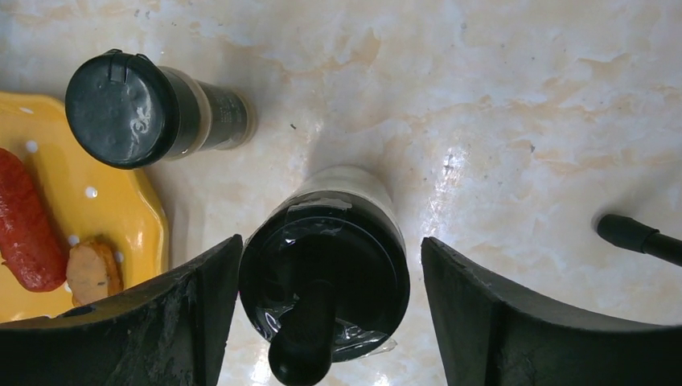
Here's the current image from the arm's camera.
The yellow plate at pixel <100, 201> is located 17.9cm from the end effector's fingertips.
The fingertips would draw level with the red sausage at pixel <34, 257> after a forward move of 2.8cm.
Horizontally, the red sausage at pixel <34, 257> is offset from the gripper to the left.
